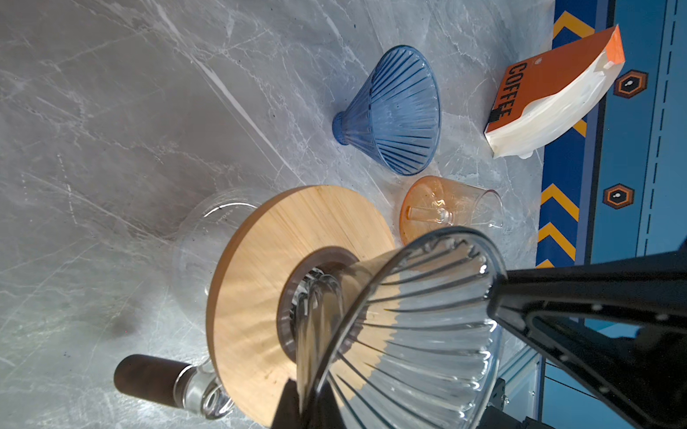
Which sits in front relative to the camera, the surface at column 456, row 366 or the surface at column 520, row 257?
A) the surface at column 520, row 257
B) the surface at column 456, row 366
B
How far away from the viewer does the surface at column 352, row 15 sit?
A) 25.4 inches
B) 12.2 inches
B
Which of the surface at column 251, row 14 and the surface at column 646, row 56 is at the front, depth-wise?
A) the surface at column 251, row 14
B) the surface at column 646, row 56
A
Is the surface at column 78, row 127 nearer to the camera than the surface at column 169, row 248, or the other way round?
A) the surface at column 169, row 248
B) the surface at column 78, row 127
B
